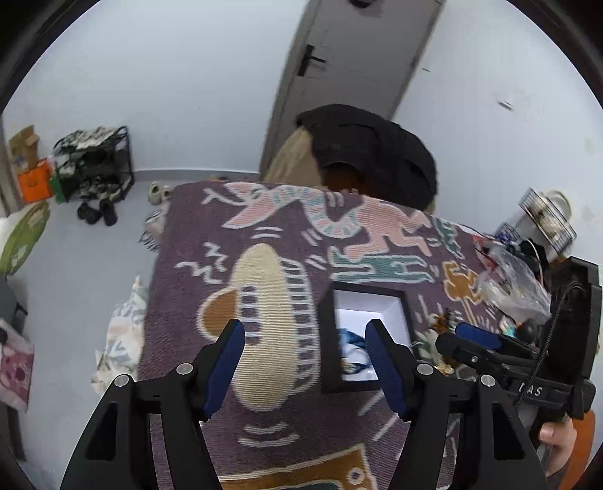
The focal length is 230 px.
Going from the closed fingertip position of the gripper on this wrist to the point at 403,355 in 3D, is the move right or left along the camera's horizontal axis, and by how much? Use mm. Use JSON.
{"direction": "right", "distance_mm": 42}

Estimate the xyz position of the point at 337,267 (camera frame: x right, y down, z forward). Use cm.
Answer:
(5.2, 0.8, 35.6)

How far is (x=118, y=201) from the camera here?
1.219 m

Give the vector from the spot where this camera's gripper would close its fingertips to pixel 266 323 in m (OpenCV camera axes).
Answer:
(-0.043, 0.038, 0.135)

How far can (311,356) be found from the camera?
25.3 centimetres

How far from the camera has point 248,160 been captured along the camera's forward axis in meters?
1.574

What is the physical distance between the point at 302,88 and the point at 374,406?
5.353ft

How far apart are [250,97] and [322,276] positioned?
1.427 m

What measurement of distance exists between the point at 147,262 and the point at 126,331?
0.838 metres

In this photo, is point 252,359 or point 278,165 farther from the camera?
point 278,165

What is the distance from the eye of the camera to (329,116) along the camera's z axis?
0.545 m

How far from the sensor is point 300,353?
0.252m

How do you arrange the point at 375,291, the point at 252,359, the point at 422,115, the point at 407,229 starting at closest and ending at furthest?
the point at 252,359 → the point at 375,291 → the point at 407,229 → the point at 422,115

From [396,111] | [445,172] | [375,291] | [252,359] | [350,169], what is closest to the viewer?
[252,359]

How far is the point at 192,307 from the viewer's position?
24.6cm

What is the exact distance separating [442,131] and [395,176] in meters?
0.889

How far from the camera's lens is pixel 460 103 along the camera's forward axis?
863mm

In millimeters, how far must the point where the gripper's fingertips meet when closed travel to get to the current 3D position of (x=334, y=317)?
114

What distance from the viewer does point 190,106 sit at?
112.4 cm

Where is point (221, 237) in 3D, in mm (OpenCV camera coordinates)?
(-122, -36, 328)

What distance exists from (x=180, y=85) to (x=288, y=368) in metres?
1.614

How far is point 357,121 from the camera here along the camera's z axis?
554 mm

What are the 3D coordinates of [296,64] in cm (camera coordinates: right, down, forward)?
(-4.4, -123.1, 105.7)

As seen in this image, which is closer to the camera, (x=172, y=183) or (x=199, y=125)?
(x=199, y=125)

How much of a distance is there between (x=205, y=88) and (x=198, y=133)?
336 millimetres

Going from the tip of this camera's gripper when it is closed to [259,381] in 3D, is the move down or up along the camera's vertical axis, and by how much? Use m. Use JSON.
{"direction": "down", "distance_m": 0.091}

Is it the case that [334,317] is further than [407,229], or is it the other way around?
[407,229]
